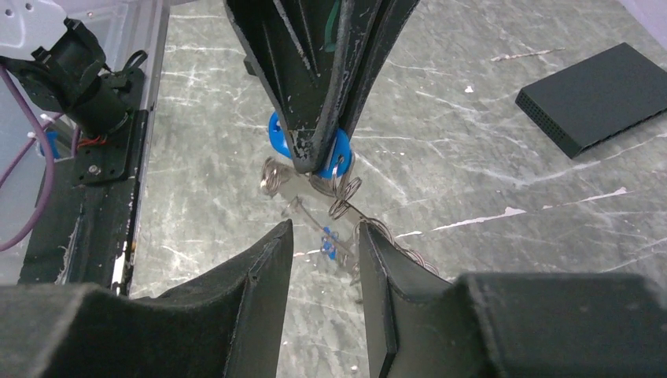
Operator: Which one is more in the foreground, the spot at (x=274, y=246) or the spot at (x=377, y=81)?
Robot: the spot at (x=274, y=246)
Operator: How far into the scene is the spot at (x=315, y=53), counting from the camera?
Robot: 5.0 inches
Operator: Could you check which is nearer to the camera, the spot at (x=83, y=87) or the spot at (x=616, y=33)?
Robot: the spot at (x=83, y=87)
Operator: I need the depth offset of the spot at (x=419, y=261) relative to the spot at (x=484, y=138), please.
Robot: -2.5 inches
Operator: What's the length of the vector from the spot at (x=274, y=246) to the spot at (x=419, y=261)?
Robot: 10.5 inches
